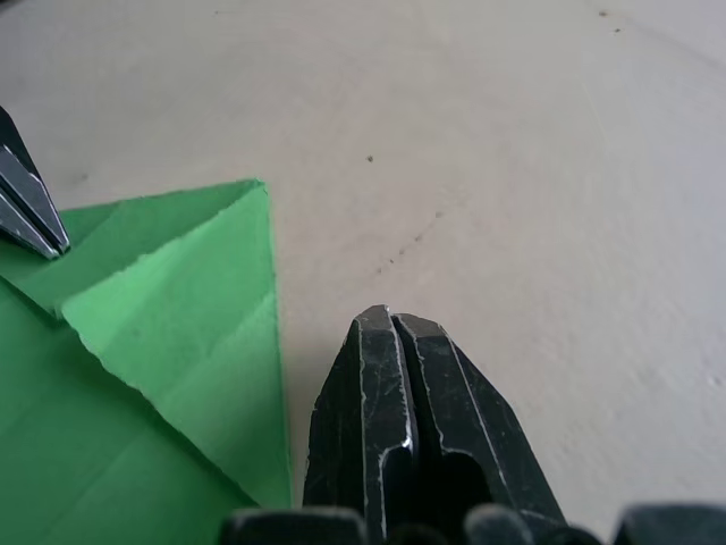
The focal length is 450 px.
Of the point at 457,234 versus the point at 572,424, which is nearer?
the point at 572,424

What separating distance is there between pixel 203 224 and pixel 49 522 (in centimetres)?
8.0

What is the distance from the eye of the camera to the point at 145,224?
0.447 ft

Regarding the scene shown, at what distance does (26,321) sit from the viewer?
121mm

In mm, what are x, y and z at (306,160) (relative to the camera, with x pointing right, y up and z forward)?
(-19, 38, 152)

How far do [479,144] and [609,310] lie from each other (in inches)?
2.72

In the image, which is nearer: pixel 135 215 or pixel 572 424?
pixel 572 424

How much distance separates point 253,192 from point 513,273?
0.276 ft

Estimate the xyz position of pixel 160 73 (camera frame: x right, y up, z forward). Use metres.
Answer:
(-0.084, 0.082, 0.182)

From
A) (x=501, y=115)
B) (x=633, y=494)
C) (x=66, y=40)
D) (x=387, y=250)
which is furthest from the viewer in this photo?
(x=66, y=40)

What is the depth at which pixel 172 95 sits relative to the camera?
0.572 feet

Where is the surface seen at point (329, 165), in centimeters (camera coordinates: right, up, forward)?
(-1.1, 3.6, 15.1)

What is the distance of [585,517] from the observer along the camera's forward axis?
0.302 ft

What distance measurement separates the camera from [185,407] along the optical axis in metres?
0.103

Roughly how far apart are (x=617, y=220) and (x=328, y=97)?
0.359ft

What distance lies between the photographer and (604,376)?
0.108 meters

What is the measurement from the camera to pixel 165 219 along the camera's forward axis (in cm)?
13.6

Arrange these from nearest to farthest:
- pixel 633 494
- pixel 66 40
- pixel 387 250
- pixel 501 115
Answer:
pixel 633 494 < pixel 387 250 < pixel 501 115 < pixel 66 40

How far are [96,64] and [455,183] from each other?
0.161m

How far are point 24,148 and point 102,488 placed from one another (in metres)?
0.101

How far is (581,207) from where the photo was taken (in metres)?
0.136

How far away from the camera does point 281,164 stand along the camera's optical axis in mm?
152

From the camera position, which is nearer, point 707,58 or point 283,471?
point 283,471
